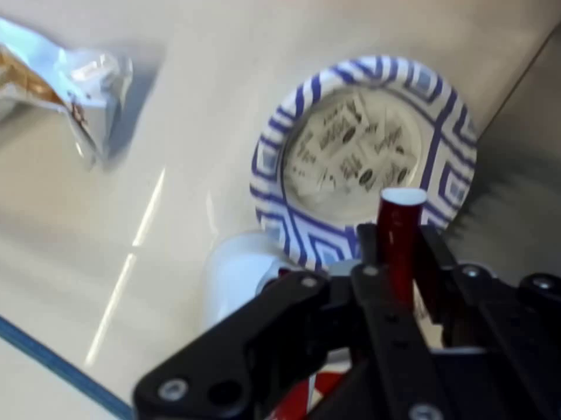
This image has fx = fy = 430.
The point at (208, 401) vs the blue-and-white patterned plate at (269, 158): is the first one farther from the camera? No
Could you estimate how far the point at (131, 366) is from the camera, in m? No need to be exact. 0.35 m
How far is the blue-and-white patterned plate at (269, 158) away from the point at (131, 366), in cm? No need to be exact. 21 cm
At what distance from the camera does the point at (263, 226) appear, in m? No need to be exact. 0.27 m
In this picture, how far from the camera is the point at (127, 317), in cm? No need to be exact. 33 cm
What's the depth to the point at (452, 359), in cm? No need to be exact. 9 cm
